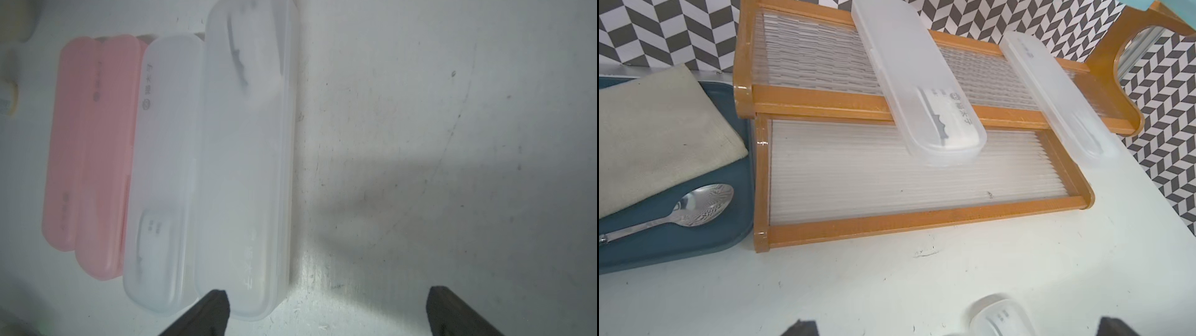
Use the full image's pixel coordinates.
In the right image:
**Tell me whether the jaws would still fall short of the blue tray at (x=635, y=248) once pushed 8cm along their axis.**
Yes

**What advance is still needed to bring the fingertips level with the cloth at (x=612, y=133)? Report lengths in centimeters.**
About 21.4cm

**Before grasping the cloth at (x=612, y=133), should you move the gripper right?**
No

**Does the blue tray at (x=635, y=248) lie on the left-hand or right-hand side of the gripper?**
Left

